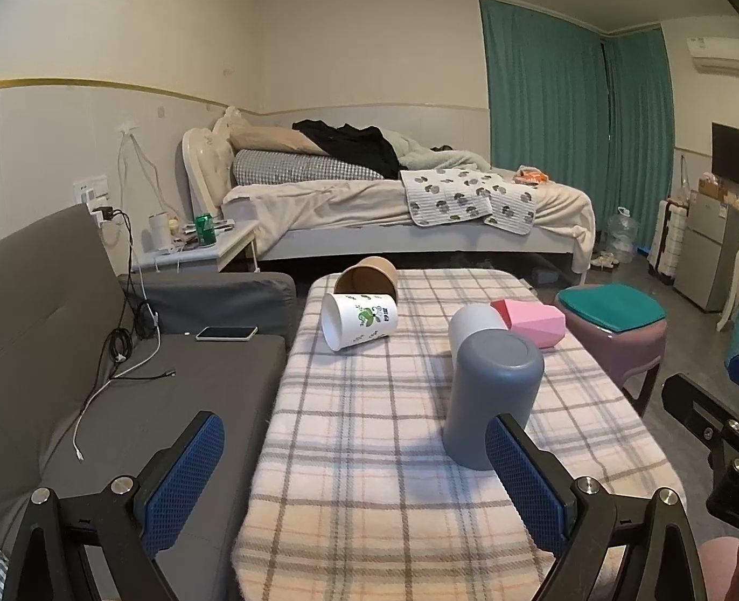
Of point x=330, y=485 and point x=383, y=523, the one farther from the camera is point x=330, y=485.
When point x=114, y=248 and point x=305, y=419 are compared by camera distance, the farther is point x=114, y=248.
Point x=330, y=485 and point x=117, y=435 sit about 21.6 inches from each other.
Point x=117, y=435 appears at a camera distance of 19.0 inches.
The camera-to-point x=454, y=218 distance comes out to 59.5 inches.
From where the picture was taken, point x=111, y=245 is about 34.6 inches away.
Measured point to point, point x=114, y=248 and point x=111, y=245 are 0.7 inches apart.
